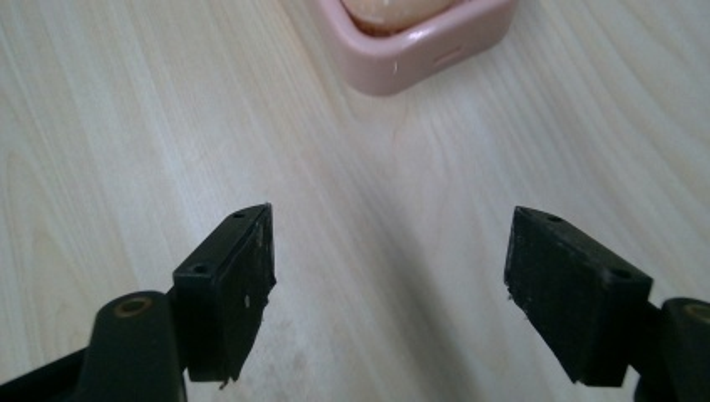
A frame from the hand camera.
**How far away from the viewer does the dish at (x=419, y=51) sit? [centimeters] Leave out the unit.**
14.5

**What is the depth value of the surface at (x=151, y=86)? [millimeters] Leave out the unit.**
181

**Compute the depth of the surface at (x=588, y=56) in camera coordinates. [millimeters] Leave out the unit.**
167

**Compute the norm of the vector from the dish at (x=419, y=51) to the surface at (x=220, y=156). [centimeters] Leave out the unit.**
10.2

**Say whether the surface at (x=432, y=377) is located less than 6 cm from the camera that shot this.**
No.

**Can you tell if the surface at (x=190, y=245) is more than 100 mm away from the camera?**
Yes.

